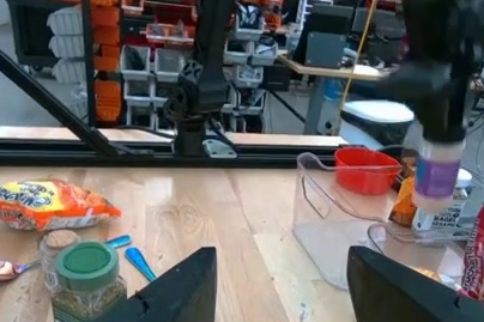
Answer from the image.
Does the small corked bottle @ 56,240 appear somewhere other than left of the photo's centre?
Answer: no
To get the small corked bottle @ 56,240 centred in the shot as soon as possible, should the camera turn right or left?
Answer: left
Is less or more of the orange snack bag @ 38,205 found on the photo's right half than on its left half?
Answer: less
